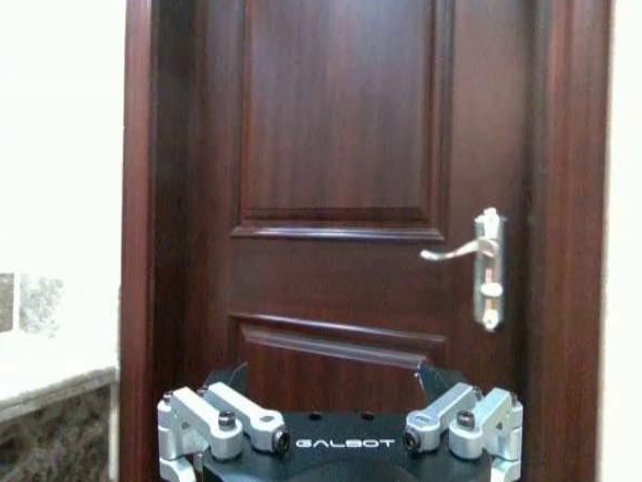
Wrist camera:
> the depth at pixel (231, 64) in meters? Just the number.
0.800
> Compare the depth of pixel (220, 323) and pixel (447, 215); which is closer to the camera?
pixel (447, 215)
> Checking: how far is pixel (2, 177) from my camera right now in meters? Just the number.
0.872
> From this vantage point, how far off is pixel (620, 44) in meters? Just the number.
0.461
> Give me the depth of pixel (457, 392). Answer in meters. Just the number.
0.148
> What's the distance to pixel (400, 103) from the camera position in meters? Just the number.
0.657
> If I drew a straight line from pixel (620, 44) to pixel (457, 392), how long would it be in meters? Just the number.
0.506
